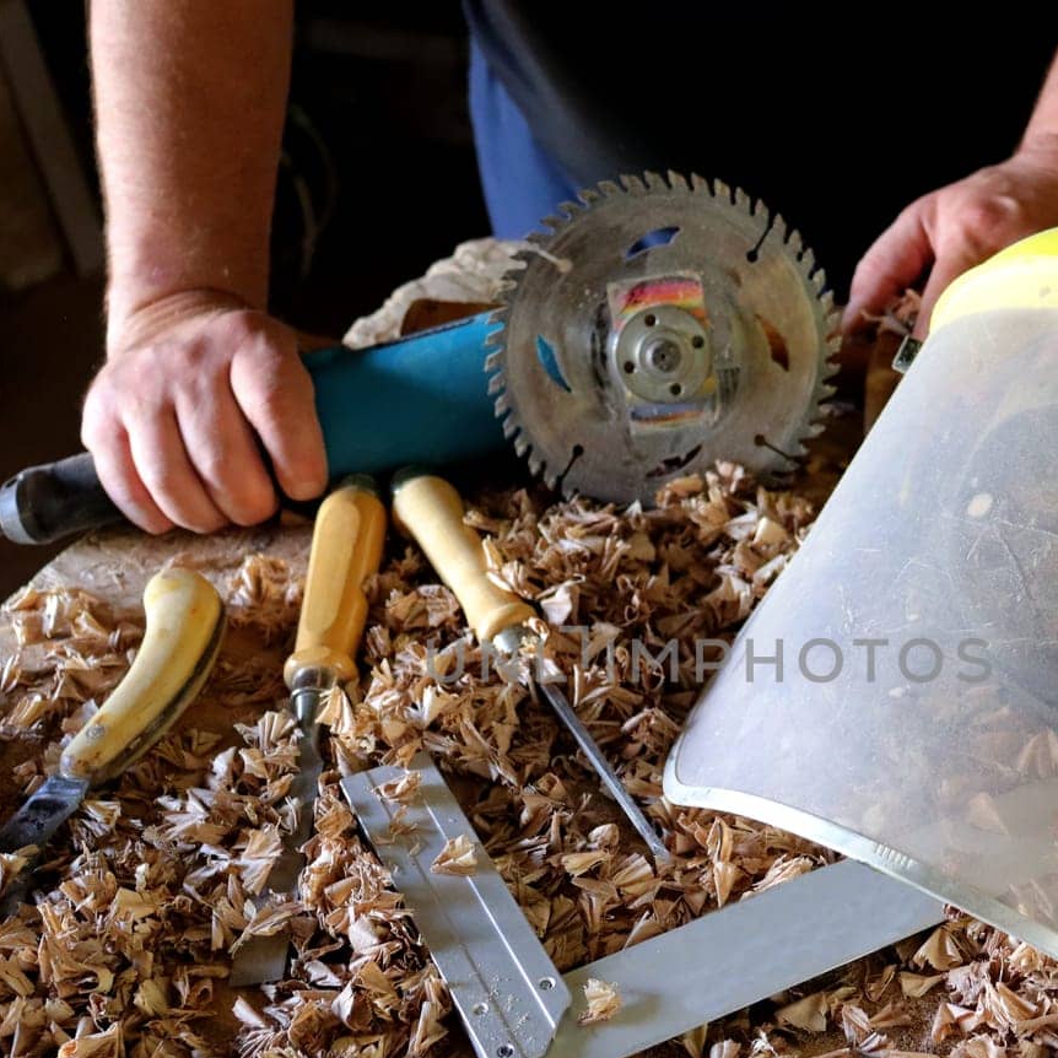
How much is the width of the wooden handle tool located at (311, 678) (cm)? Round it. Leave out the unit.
3
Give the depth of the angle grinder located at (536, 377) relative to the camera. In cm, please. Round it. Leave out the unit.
79
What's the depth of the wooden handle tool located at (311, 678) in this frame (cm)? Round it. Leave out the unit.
75
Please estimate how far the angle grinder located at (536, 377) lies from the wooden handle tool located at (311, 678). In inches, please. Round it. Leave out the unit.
6
